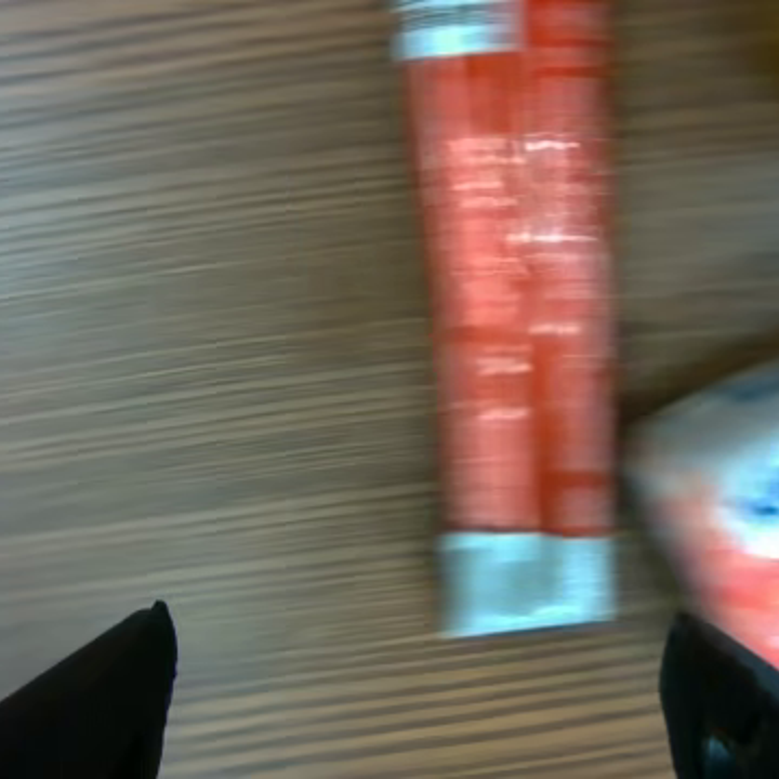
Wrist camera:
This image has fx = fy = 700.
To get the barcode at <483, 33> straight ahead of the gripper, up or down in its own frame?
Up
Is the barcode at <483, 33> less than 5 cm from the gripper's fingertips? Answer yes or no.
No
